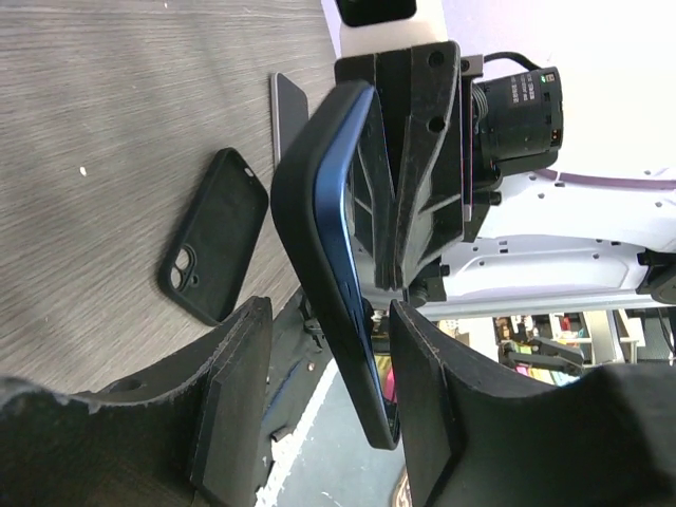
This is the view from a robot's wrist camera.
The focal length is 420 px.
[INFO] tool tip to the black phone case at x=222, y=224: 232 mm
